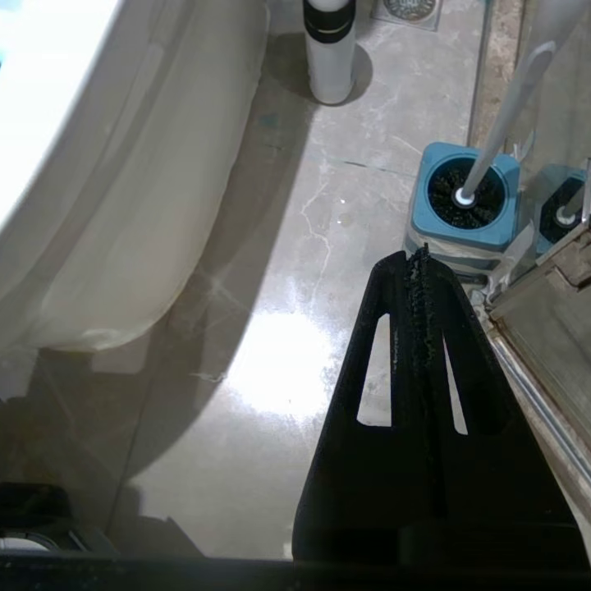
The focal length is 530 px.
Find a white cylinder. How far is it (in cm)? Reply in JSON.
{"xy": [322, 42], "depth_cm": 61.9}
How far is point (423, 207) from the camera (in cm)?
52.2
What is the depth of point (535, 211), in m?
0.470
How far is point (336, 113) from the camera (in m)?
0.742
